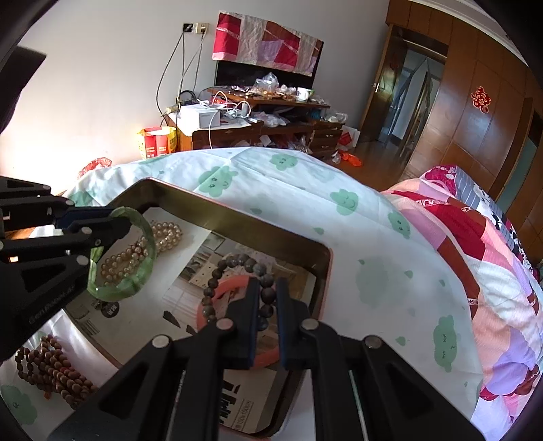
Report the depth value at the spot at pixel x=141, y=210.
202 mm
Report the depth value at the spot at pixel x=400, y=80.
2335 mm
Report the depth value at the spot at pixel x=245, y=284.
167 mm
